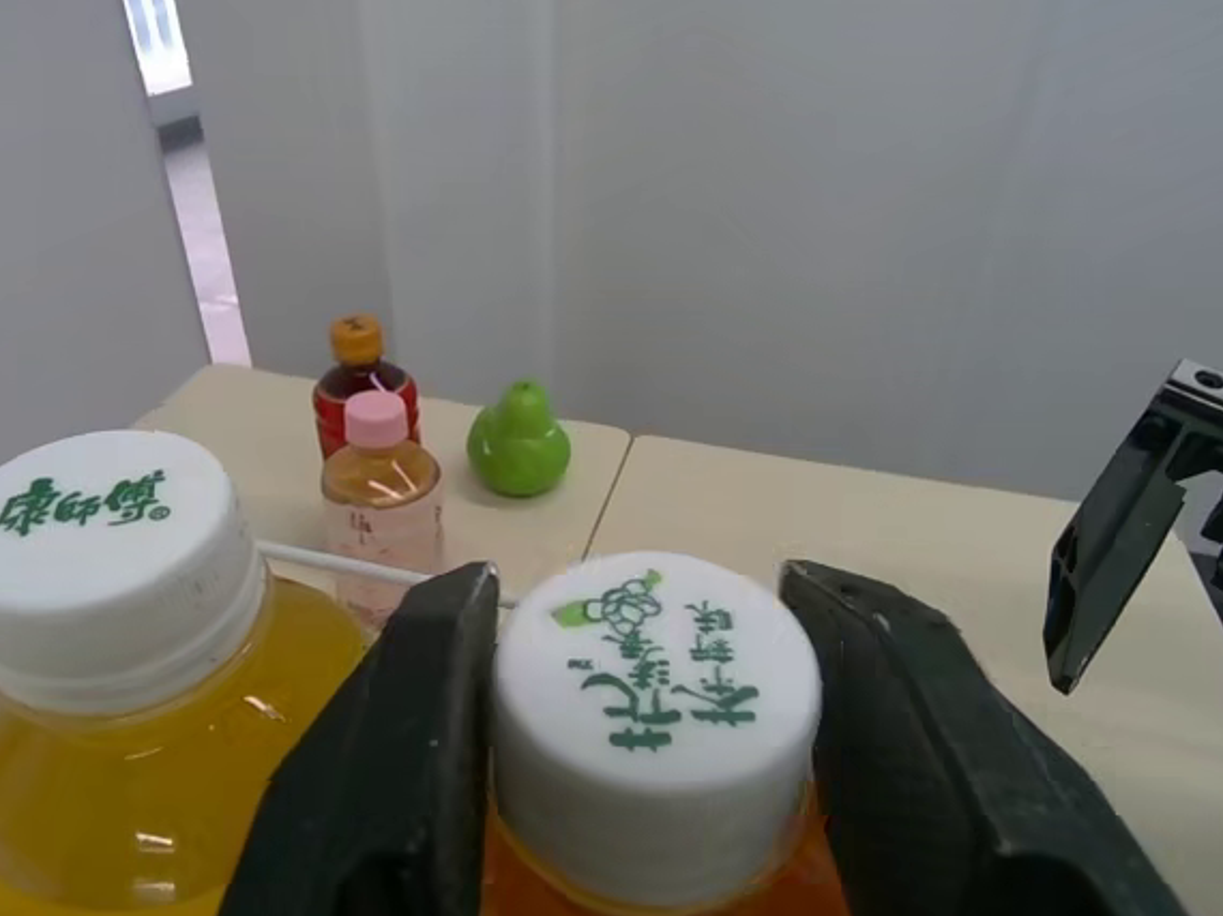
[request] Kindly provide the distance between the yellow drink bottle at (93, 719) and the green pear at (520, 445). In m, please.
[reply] 0.475 m.
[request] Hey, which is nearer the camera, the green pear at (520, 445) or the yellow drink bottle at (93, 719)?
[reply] The yellow drink bottle.
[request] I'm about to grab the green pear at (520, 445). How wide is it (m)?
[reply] 0.069 m.
